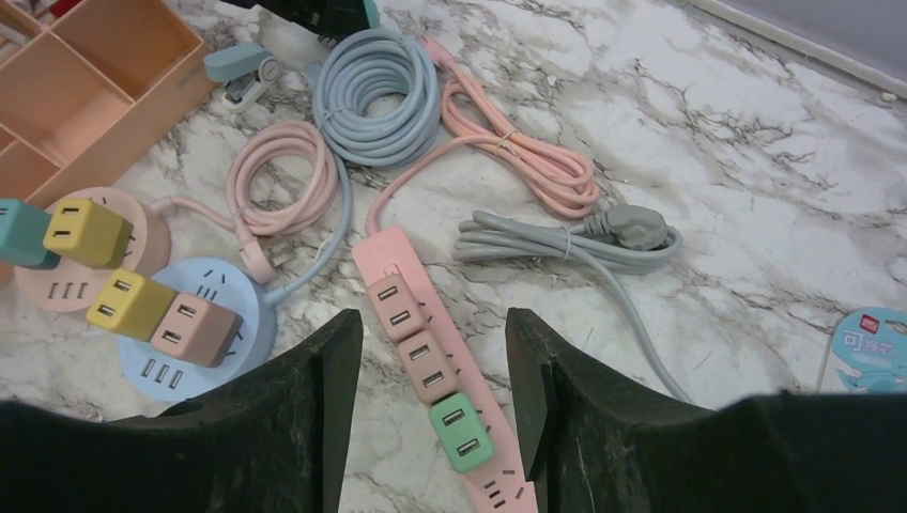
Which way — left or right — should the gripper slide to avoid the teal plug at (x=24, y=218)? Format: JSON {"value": "right"}
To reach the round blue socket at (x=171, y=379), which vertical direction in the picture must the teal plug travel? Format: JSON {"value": "down"}
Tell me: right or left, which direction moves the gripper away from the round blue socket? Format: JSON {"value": "right"}
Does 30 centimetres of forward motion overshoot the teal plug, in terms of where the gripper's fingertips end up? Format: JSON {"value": true}
